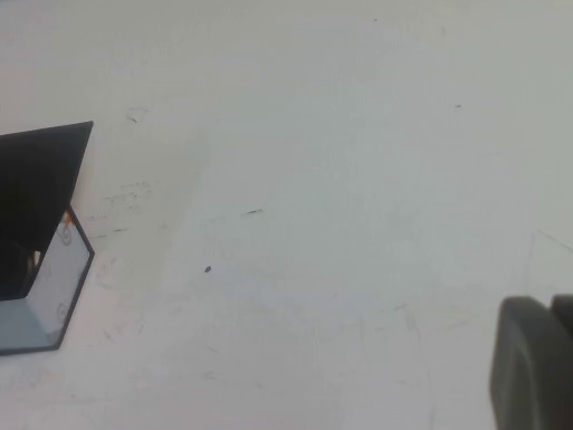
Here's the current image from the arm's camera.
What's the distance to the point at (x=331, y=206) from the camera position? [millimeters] Around 368 mm.
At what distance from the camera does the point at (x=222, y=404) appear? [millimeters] Its depth is about 281 mm.
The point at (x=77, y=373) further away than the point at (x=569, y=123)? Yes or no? No
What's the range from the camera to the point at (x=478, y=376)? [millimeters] The depth is 268 mm.
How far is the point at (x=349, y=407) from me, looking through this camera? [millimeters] Its depth is about 269 mm.
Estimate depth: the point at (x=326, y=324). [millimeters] I'd say 304 mm.
